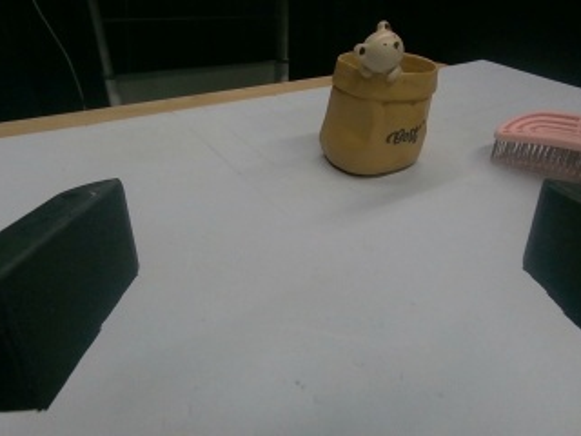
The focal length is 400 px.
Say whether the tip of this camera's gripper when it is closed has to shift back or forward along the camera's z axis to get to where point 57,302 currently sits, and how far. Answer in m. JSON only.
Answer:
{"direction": "back", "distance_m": 0.041}

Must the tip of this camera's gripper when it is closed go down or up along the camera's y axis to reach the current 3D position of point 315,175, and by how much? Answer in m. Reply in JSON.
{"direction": "up", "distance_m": 0.029}

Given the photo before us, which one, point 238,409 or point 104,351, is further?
point 104,351

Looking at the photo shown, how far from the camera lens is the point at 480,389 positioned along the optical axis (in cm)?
15.7

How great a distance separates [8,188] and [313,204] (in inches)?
8.17

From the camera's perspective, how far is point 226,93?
50.0 centimetres

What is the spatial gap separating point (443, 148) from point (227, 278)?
0.812ft

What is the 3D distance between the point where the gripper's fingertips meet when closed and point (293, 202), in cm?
16.4

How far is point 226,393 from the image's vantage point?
6.12 inches

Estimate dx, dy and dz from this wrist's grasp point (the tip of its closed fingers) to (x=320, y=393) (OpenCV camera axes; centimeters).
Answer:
(0.2, 7.4, 4.8)

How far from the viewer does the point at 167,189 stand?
0.280 metres

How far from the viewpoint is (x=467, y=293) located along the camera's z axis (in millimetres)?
202

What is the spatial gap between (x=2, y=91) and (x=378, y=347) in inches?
63.56

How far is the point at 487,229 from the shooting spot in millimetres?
250

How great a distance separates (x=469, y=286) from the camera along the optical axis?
207 mm

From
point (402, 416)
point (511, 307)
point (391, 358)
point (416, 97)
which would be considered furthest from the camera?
point (416, 97)

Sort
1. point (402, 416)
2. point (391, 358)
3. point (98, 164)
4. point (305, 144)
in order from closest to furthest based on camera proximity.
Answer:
point (402, 416)
point (391, 358)
point (98, 164)
point (305, 144)

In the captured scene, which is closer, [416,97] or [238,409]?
[238,409]

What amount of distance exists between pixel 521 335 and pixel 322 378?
99 millimetres

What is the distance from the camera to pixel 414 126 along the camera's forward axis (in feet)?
0.951

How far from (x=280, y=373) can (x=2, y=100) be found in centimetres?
160.4

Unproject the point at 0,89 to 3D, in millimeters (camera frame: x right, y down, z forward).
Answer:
(-956, -424, 1348)

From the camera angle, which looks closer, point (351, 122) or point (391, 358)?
point (391, 358)

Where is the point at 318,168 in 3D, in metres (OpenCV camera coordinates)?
(0.023, -0.040, 0.315)

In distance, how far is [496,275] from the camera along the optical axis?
0.214 metres

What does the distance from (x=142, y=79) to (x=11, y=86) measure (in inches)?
17.12

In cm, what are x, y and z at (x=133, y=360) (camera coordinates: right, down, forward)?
(-6.5, 5.9, 16.7)
